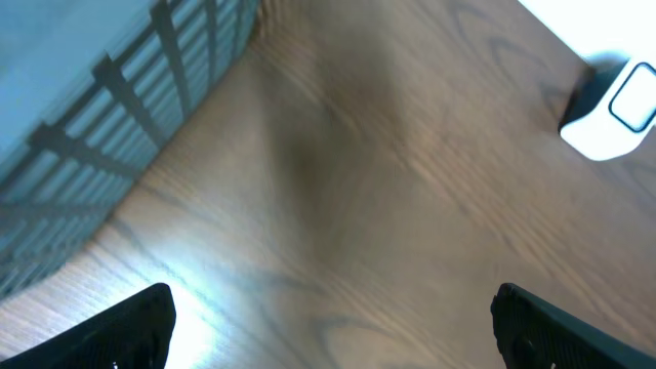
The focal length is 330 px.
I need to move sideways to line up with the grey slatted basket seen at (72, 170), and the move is 14.5 cm to the left.
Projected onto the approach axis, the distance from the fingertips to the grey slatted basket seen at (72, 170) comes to 9.9 cm.
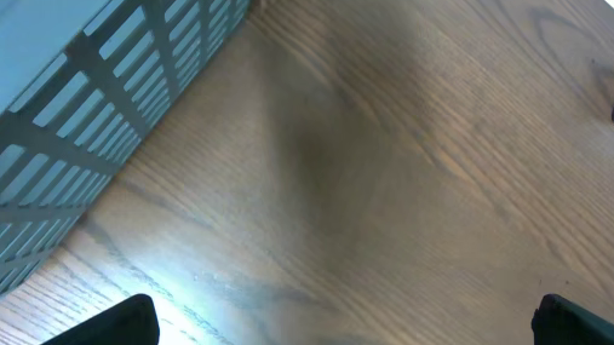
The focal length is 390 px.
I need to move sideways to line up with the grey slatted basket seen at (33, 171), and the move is 14.5 cm to the left.
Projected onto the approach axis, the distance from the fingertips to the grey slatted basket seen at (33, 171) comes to 9.5 cm.
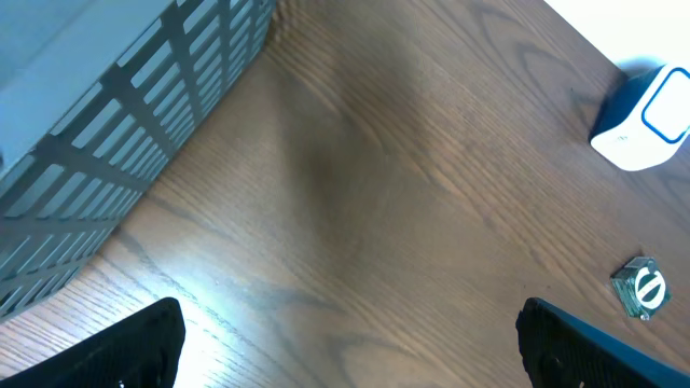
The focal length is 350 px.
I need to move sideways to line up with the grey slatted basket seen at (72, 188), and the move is 14.5 cm to the left.
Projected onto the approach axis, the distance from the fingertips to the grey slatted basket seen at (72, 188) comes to 9.6 cm.
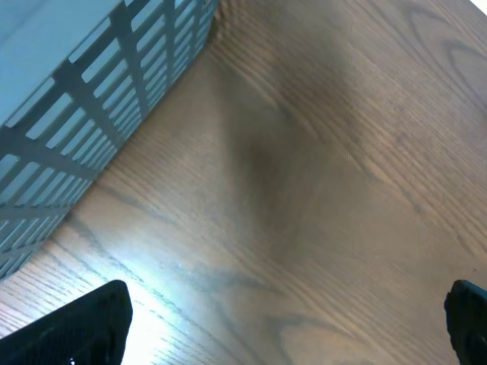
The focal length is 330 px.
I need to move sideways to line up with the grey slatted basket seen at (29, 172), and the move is 14.5 cm to the left.
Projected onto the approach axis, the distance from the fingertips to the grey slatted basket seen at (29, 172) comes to 9.8 cm.
